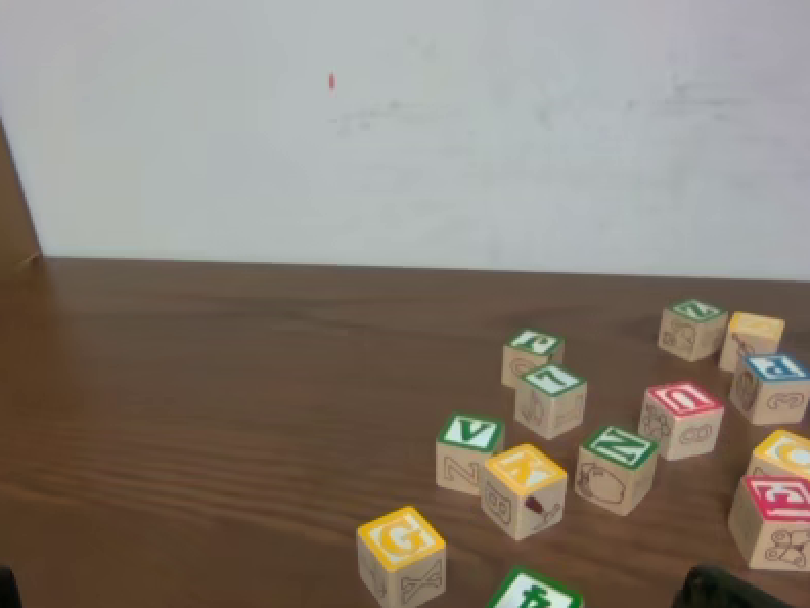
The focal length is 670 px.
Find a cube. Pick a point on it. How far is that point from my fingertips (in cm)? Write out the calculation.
Where the fingertips would meet: pixel (335, 604), depth ≈ 9.5 cm
Cube: pixel (780, 518), depth ≈ 28.5 cm
Forward = object depth - fingertip depth = 28.5 - 9.5 = 19.0 cm
Right of the fingertips ≈ 19.0 cm
Down from the fingertips ≈ 3.1 cm
Straight-line distance = √(forward² + right² + down²) = √(19.0² + 19.0² + 3.1²) = 27.0 cm
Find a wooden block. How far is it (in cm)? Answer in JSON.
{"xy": [534, 606], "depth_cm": 25.6}
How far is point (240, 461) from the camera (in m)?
0.40
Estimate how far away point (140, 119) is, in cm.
62.6
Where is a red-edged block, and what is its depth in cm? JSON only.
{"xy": [680, 420], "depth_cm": 35.2}
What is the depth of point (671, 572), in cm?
30.3
